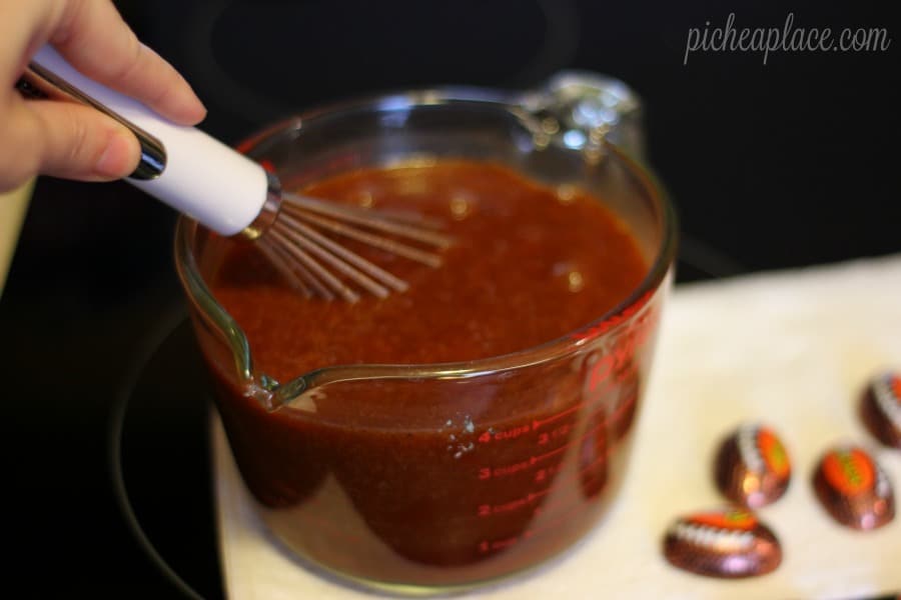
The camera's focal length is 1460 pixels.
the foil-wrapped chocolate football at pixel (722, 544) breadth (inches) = 1
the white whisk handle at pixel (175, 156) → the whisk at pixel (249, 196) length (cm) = 3
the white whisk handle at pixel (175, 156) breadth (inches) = 1
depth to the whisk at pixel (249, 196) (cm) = 45
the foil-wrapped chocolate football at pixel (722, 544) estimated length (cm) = 4
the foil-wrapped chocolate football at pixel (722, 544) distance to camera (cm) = 48
